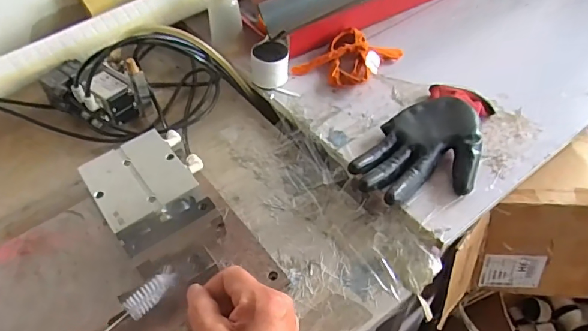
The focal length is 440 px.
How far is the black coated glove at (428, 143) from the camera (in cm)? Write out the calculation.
Edge pixels: (348, 165), (479, 164)
Physical size: about 15.0 cm
Size in pixels = sqrt((479 - 348)^2 + (165 - 164)^2) = 131 px
Depth = focal length * physical size / size in pixels = 440 * 15.0 / 131 = 50.4 cm
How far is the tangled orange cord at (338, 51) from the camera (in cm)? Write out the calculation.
Edge pixels: (290, 73), (403, 52)
Physical size: about 16.1 cm
Size in pixels = sqrt((403 - 290)^2 + (73 - 52)^2) = 115 px
Depth = focal length * physical size / size in pixels = 440 * 16.1 / 115 = 61.6 cm
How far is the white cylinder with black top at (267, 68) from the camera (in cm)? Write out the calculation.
Edge pixels: (269, 41), (269, 89)
Physical size: about 6.5 cm
Size in pixels = 89 - 41 = 48 px
Depth = focal length * physical size / size in pixels = 440 * 6.5 / 48 = 59.6 cm
